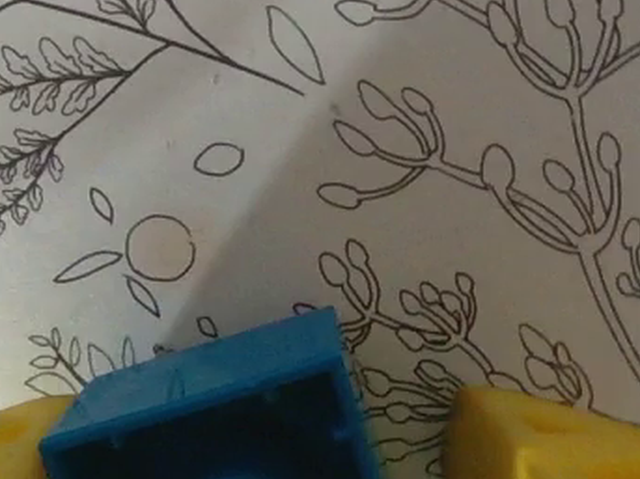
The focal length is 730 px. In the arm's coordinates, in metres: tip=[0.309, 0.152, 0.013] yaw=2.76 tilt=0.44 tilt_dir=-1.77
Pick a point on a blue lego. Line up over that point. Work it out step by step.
Blue lego: at (211, 468)
Where the gripper would land: (274, 429)
Offset right in the picture: about -0.006 m
Offset up in the picture: about 0.003 m
Picture right, in the arm's axes = (cos(yaw), sin(yaw)) = (cos(2.76), sin(2.76)) = (-0.928, 0.372)
Picture up, in the arm's axes = (-sin(yaw), cos(yaw)) = (-0.372, -0.928)
Move = offset right * picture right + offset up * picture up = -0.006 * (-0.928, 0.372) + 0.003 * (-0.372, -0.928) = (0.004, -0.005) m
New position = tip + move = (0.309, 0.152) + (0.004, -0.005) = (0.313, 0.147) m
Distance to move = sqrt(0.004^2 + (-0.005)^2) = 0.006 m
Lined up before moving (within 0.02 m)? 0.006 < 0.02, so yes
